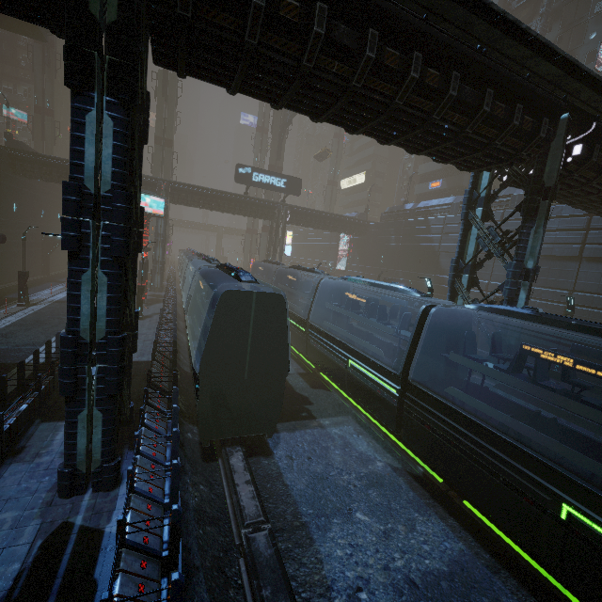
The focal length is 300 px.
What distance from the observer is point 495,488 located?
7484mm

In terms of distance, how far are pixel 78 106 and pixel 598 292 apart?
27.3m

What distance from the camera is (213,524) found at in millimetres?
7438

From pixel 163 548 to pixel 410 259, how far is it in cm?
3449

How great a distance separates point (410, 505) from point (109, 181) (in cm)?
1155

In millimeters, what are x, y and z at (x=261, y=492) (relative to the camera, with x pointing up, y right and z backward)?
(-5644, -1179, -8875)

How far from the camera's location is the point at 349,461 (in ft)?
35.4

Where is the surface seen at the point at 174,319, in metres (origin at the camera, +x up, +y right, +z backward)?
(-1.13, -7.79, -18.53)

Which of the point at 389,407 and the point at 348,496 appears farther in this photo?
the point at 389,407

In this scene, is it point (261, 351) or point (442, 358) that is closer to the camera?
point (261, 351)

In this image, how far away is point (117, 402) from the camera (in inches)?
267

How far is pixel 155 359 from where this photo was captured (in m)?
12.9

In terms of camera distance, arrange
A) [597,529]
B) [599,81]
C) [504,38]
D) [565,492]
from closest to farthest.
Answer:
[597,529]
[565,492]
[504,38]
[599,81]

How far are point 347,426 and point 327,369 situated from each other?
3.35 meters

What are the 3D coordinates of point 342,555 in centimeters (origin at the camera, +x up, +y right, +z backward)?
(-615, 101, -728)

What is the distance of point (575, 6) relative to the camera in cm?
3234

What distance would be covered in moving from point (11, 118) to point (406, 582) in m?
74.7

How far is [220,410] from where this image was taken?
30.0ft

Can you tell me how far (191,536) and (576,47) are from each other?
51484 millimetres

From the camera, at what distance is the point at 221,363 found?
350 inches

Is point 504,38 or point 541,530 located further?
point 504,38

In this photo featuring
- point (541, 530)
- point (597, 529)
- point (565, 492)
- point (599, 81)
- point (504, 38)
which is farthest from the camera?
point (599, 81)

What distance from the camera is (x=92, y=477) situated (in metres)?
6.75
